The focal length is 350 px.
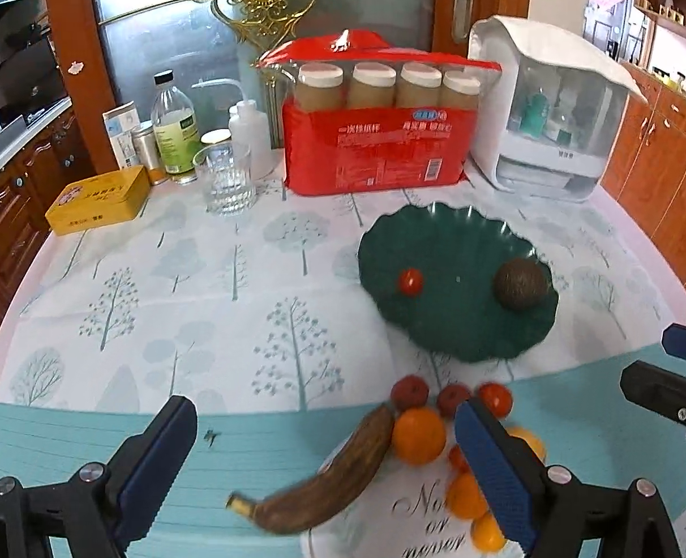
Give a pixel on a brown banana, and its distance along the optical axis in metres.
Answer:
(324, 489), 0.214 metres

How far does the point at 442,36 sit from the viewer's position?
0.515 metres

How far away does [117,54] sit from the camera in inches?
17.22

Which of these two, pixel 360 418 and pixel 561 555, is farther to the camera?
pixel 360 418

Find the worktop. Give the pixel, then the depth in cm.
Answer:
(210, 285), 38.3 cm

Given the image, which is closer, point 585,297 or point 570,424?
point 570,424

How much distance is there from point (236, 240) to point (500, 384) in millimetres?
351

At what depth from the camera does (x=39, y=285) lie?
1.237 ft

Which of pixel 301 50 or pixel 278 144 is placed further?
pixel 278 144

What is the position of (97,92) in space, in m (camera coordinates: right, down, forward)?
(-0.444, -0.360, 0.458)

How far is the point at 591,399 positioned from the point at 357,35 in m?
0.507

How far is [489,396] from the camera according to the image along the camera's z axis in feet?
0.899

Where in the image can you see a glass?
(227, 177)

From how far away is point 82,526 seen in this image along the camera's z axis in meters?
0.042

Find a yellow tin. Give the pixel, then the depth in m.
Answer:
[99,200], 0.440 m

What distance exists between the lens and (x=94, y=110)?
18.78 inches

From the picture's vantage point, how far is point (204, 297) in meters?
0.371

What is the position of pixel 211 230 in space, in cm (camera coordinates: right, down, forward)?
(-17.8, -6.8, 45.1)

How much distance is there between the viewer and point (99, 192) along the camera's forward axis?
0.456m

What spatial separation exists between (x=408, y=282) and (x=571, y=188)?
17.42 inches

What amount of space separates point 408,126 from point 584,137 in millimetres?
325
